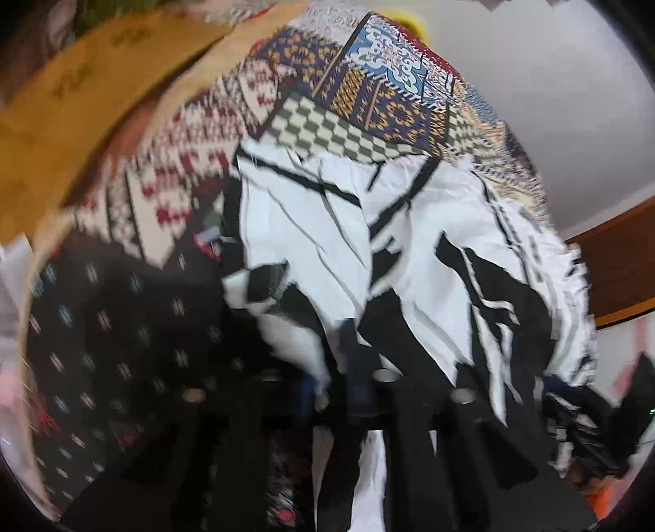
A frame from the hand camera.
Question: Which has the larger depth value, the spot at pixel (410, 234) or the spot at pixel (250, 334)? Tell me briefly.
Answer: I think the spot at pixel (410, 234).

Question: From the camera, how far is the spot at pixel (148, 84) in centimeters? Tell me briefly.
Answer: Roughly 19.1 centimetres.

Question: Which is nearest the camera out of the spot at pixel (322, 122) and the spot at pixel (263, 161)? Tell me briefly.
Answer: The closer one is the spot at pixel (263, 161).

Question: Depth estimate for the spot at pixel (461, 356), please. Report lengths in centimeters. Tell me briefly.
Answer: I'd estimate 12.7 centimetres.

Question: What distance separates the spot at pixel (406, 305) from the camera in centimeters? Tell me briefly.
Answer: It's roughly 13.2 centimetres from the lens.

Question: From the spot at pixel (250, 334), how far is the spot at pixel (263, 161) in centimeters? Tell me briefly.
Answer: About 12.5 centimetres apart.

Question: How far is the spot at pixel (322, 122) from the spot at pixel (461, 356) in centimeters? Tell me briefly.
Answer: Somewhere around 24.2 centimetres.

